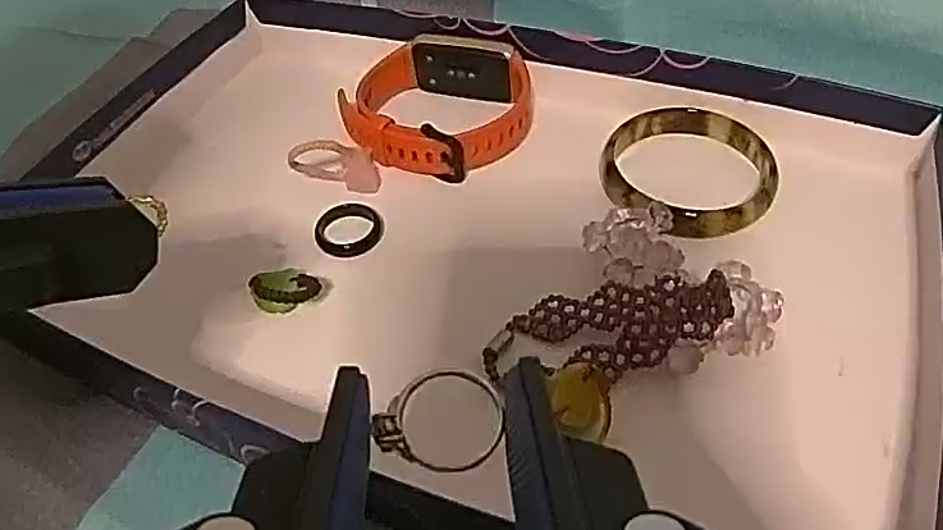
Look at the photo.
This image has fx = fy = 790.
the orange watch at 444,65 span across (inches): 2.7
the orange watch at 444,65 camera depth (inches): 12.0
